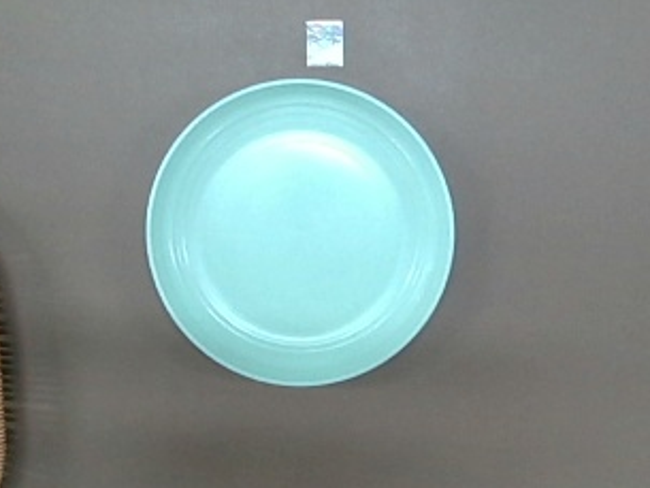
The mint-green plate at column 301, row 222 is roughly 0.196 metres across.
